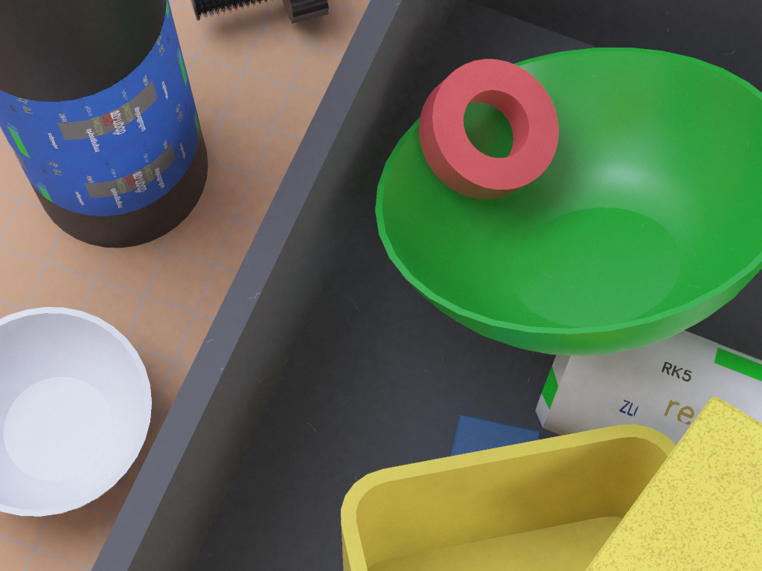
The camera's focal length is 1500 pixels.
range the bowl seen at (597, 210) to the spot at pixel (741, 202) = 71 mm
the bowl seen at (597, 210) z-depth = 705 mm
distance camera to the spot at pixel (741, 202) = 664 mm
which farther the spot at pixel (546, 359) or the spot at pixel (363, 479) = the spot at pixel (546, 359)
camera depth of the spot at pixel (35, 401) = 716 mm
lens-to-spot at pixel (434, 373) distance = 721 mm
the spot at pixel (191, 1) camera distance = 769 mm
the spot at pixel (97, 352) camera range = 711 mm
